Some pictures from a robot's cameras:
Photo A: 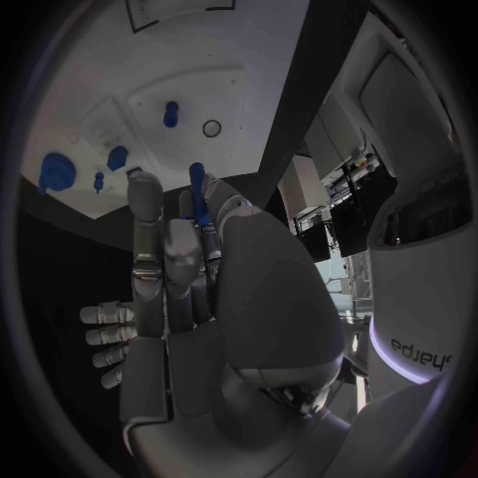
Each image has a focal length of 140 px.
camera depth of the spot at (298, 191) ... 131.5 centimetres
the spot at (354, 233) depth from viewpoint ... 76.1 centimetres
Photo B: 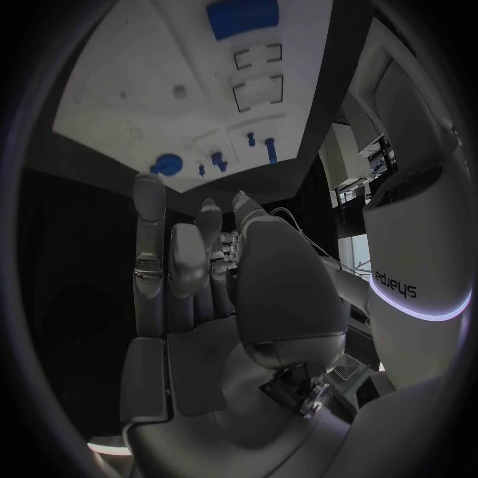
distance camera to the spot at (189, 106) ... 14.8 centimetres
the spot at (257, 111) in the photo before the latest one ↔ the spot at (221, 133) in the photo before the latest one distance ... 5.0 centimetres
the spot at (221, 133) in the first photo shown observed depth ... 15.0 centimetres
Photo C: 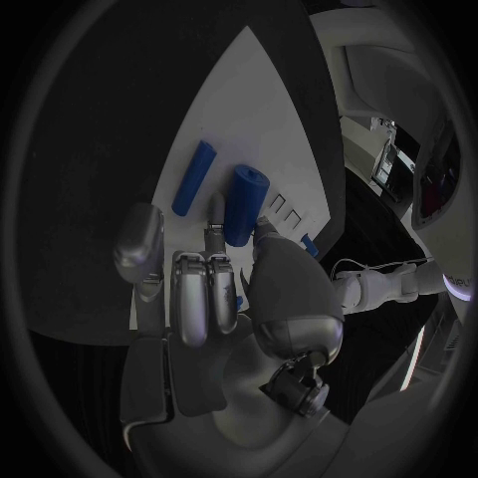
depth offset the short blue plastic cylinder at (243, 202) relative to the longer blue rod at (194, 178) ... 2.1 centimetres
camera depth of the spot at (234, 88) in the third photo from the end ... 10.1 centimetres
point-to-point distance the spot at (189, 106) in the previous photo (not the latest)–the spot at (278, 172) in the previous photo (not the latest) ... 34.5 centimetres
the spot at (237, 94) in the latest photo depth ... 7.9 centimetres
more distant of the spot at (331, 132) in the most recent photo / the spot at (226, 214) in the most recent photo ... the spot at (331, 132) in the most recent photo
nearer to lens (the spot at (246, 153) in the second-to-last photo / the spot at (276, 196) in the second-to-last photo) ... the spot at (246, 153) in the second-to-last photo
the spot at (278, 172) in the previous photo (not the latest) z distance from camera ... 41.9 centimetres
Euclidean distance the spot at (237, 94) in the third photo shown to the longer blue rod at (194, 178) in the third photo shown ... 6.2 centimetres
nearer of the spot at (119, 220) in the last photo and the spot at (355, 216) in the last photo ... the spot at (119, 220) in the last photo
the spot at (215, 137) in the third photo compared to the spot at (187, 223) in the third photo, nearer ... the spot at (215, 137) in the third photo
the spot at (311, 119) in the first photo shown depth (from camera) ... 15.4 centimetres
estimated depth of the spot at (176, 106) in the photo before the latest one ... 14.2 centimetres
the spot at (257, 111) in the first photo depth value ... 13.2 centimetres
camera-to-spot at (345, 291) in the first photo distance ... 200.0 centimetres
